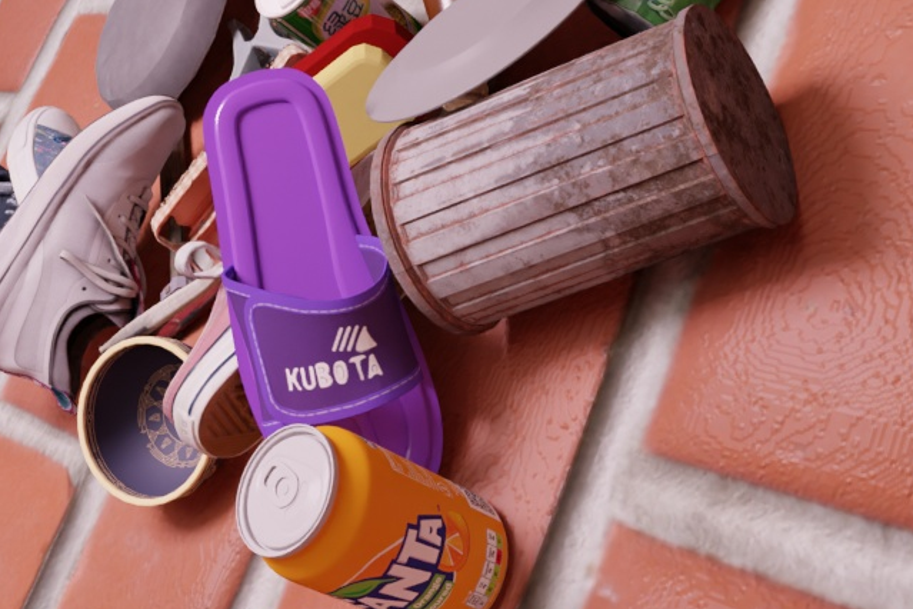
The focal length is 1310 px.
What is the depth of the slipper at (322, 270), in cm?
75.4
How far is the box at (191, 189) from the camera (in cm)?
99.4
